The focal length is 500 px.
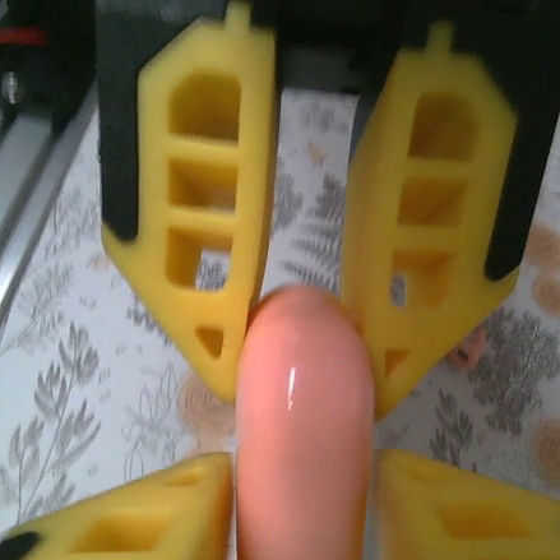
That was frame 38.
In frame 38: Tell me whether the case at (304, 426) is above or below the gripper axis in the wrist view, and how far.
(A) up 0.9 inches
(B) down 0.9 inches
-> A
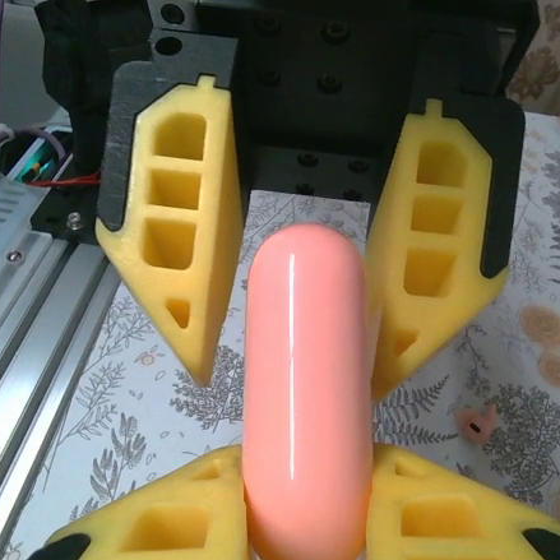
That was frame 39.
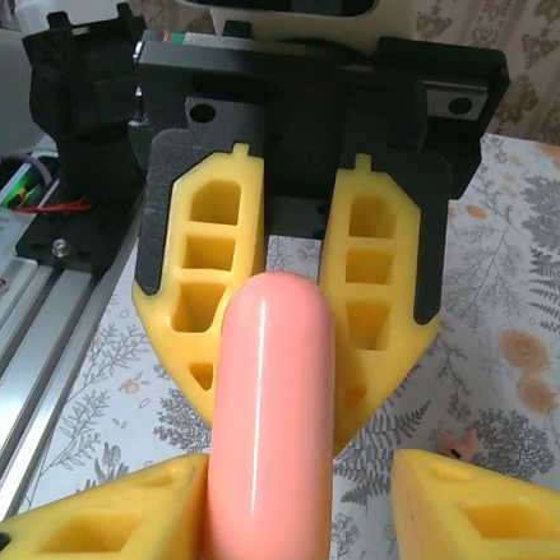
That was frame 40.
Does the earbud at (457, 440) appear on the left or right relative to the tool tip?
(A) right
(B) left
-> A
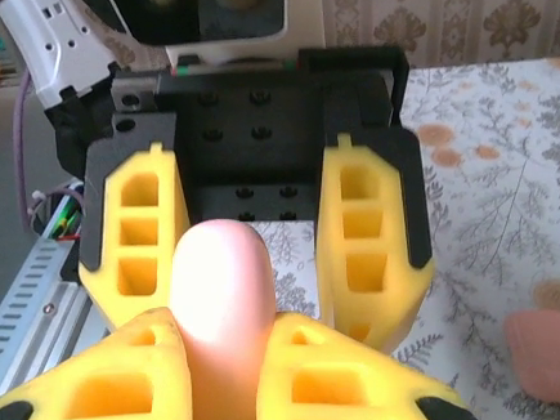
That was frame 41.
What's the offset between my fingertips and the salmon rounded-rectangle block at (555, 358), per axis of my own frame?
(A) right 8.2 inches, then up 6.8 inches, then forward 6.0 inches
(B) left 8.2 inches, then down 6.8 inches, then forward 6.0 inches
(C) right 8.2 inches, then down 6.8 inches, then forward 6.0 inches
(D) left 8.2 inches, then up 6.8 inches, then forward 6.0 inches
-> C
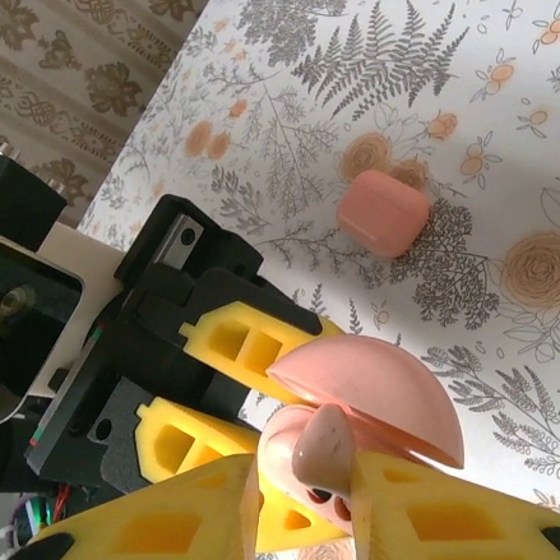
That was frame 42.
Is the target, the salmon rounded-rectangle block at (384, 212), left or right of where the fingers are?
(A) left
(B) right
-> B
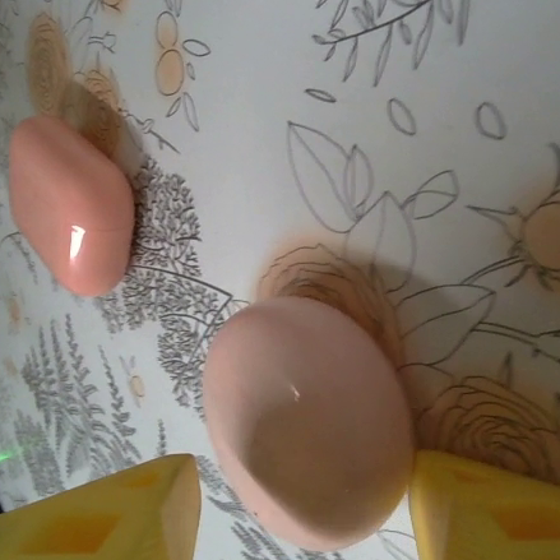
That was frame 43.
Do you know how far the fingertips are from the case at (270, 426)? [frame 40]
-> 0.8 inches
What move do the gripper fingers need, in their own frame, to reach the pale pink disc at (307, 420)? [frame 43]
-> Right 0.0 inches, then up 0.6 inches, then back 0.1 inches
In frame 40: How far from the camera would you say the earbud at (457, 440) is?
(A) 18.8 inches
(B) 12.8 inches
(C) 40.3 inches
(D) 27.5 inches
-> B
